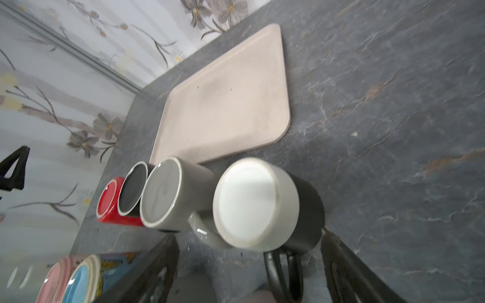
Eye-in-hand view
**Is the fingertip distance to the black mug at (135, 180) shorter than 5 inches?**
No.

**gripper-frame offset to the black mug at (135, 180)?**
Left by 7.3 inches, down by 3.2 inches, forward by 6.5 inches.

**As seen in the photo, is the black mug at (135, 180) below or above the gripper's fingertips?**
Above.

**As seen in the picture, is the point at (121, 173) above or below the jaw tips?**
Above.

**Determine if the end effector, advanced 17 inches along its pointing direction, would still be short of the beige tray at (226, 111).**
No.

